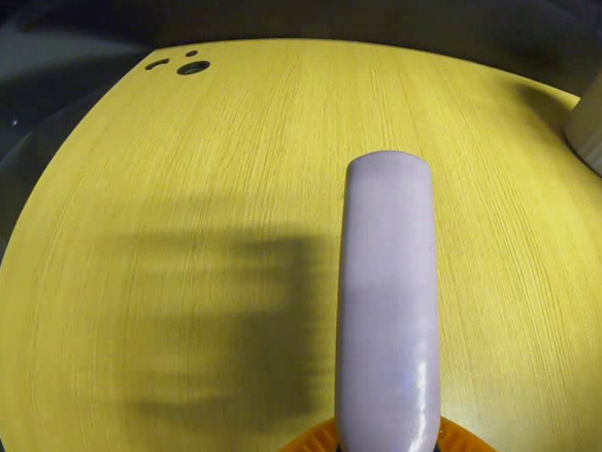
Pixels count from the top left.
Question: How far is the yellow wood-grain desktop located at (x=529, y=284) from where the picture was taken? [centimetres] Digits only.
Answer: 23.5

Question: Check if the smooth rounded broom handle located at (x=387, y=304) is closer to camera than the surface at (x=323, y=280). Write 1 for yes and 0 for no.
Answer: 1

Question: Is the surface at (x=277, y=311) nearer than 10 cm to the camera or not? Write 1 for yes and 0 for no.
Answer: 0

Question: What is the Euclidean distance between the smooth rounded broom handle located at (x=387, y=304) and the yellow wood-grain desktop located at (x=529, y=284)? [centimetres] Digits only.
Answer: 21.3

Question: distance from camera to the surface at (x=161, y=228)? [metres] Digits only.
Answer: 0.273

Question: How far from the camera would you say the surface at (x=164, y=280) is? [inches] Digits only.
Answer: 9.7

